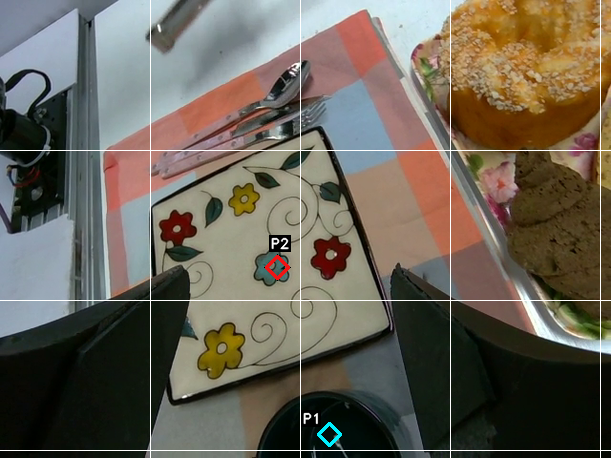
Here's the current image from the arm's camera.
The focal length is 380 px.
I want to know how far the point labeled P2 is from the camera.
34.3 centimeters
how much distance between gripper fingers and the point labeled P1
18.9 centimeters
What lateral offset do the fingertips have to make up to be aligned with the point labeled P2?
Left: 2.0 centimeters
